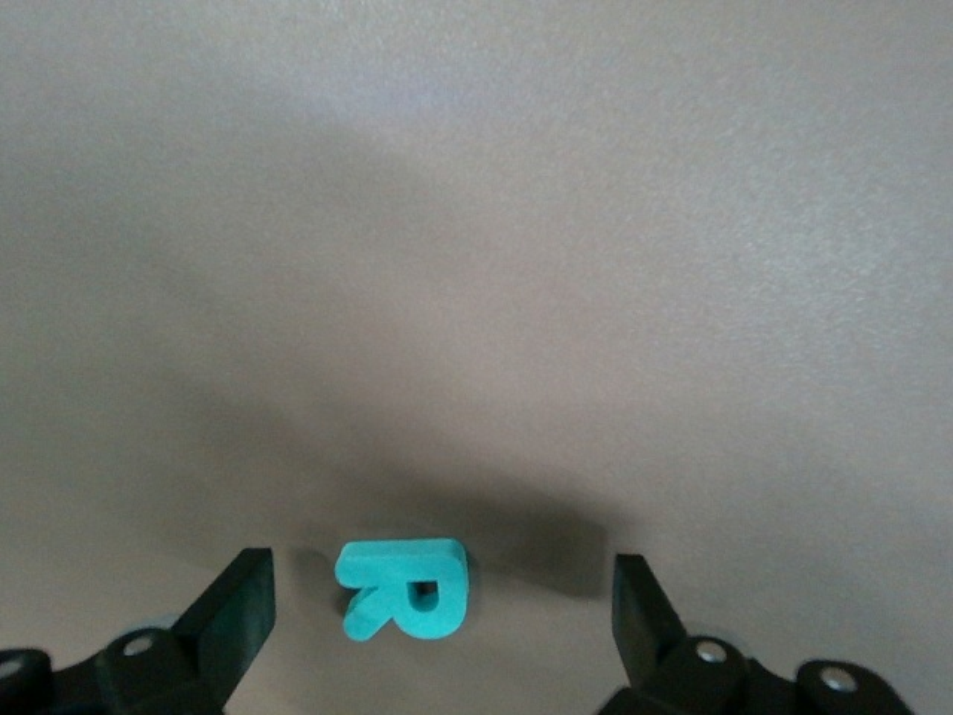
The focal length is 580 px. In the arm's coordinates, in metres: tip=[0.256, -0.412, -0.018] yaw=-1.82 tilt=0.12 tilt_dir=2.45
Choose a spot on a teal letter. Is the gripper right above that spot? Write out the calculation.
Teal letter: at (392, 572)
Going straight down, the gripper lands at: (445, 582)
Offset right in the picture ≈ -0.012 m
Offset up in the picture ≈ 0.014 m
Picture right, in the arm's axes = (cos(yaw), sin(yaw)) = (cos(-1.82), sin(-1.82)) = (-0.247, -0.969)
Picture up, in the arm's axes = (-sin(yaw), cos(yaw)) = (0.969, -0.247)
Move = offset right × picture right + offset up × picture up = -0.012 × (-0.247, -0.969) + 0.014 × (0.969, -0.247) = (0.017, 0.008) m
Target = tip + move = (0.256, -0.412) + (0.017, 0.008) = (0.273, -0.404) m
Distance to move = √(0.017² + 0.008²) = 0.019 m
Lined up (within 0.02 m)? 0.019 < 0.02, so yes
